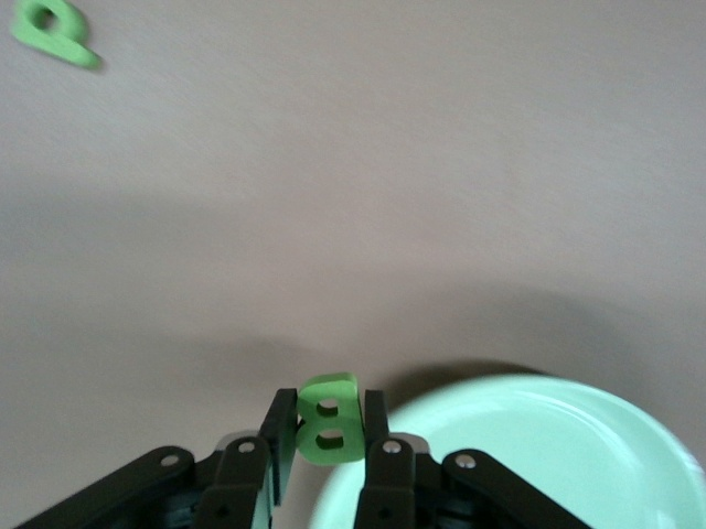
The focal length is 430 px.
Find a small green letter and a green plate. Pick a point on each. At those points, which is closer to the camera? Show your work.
Small green letter: pixel (329, 435), depth ~ 16.1 cm
Green plate: pixel (589, 449), depth ~ 22.1 cm
Comparison: 16.1 < 22.1
Closer: small green letter
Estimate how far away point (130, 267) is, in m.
0.210
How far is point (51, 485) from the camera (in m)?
0.229
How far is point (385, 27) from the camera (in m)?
0.194
